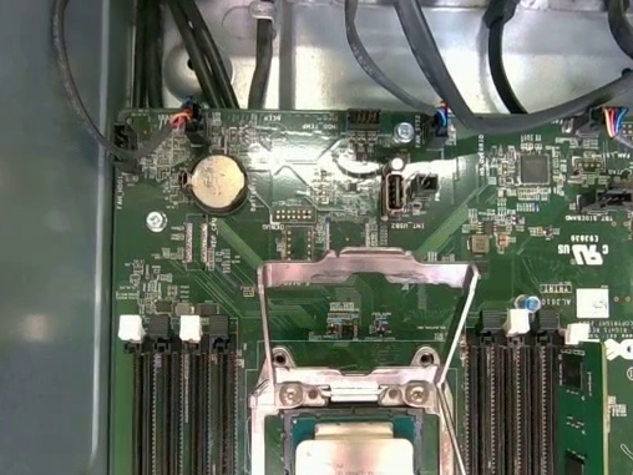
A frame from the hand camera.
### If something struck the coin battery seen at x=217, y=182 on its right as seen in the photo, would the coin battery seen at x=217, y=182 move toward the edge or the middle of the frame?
the edge

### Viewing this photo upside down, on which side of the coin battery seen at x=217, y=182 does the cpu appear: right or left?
left

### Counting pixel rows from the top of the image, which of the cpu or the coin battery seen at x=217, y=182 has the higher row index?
the cpu

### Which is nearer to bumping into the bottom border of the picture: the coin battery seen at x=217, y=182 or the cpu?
the cpu

